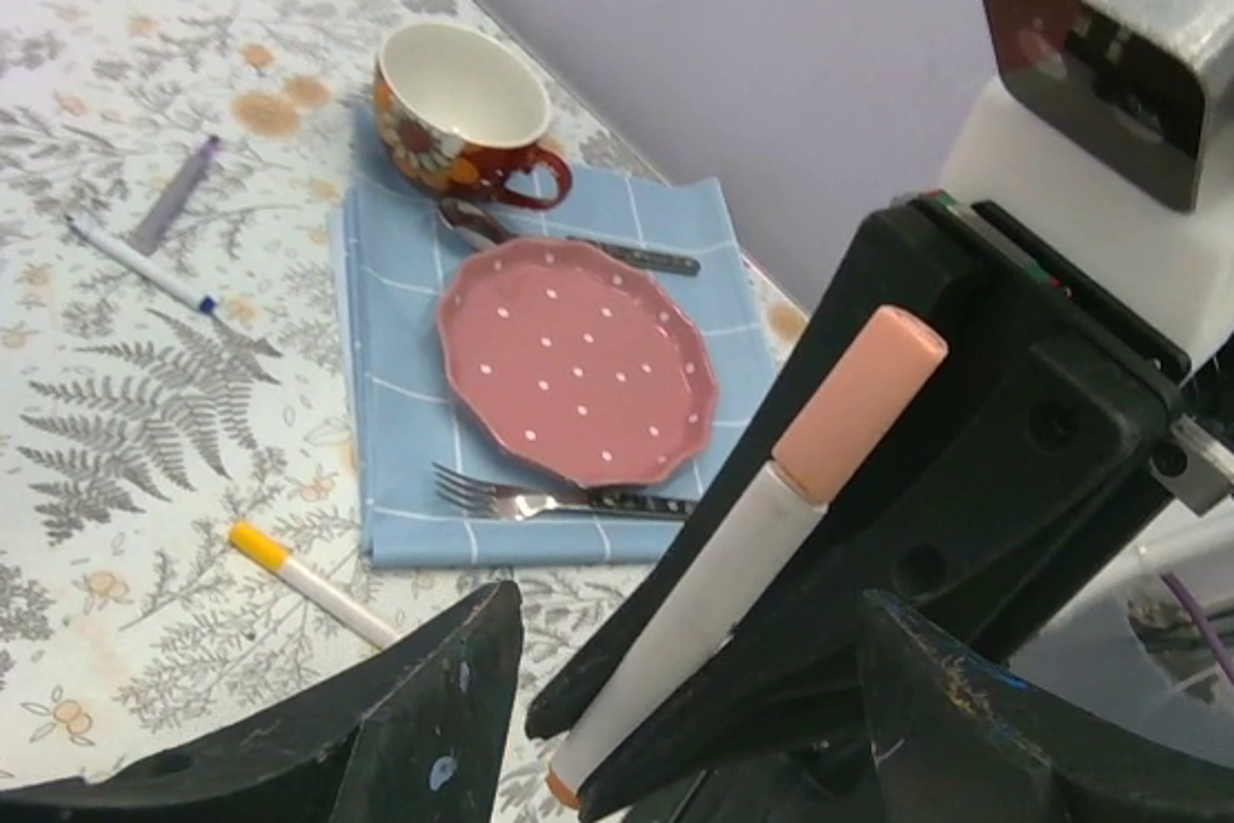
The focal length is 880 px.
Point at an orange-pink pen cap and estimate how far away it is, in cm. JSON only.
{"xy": [897, 350], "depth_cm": 13.6}
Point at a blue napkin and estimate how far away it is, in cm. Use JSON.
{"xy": [392, 248], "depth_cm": 56.5}
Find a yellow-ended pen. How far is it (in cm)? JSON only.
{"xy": [263, 550], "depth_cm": 43.9}
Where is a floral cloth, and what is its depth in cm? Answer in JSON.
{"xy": [156, 421], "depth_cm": 45.1}
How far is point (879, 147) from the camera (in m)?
0.68
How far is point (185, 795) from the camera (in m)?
0.06
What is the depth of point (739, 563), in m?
0.16
